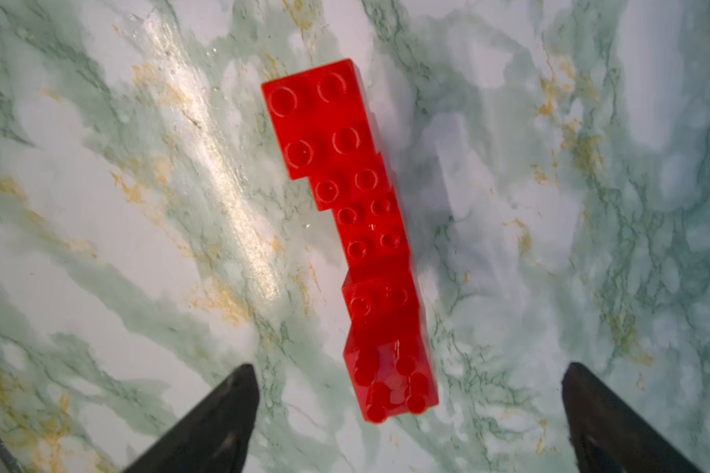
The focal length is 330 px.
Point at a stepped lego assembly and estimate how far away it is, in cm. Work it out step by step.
Position in the image: (315, 101)
Opposite edges: (307, 70), (412, 413)
Size in pixels = sqrt((412 - 307)**2 + (413 - 70)**2) = 359 px
True size ~ 12.5 cm
Distance = focal length * true size / size in pixels = 330 * 12.5 / 359 = 11.5 cm
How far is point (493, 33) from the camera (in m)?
0.180
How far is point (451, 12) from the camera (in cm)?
17.7
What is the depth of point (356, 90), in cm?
11.2
